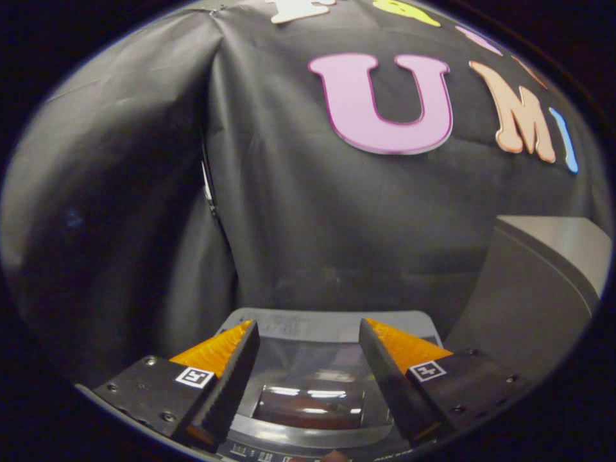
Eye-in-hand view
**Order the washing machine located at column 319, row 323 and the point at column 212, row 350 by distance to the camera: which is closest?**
the point at column 212, row 350

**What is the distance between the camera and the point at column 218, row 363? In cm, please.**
8.0 centimetres

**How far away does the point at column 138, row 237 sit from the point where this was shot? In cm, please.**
25.7 centimetres

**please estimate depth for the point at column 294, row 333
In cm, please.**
29.7 centimetres

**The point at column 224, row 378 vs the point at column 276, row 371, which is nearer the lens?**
the point at column 224, row 378

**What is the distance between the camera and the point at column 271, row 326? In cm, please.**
31.3 centimetres

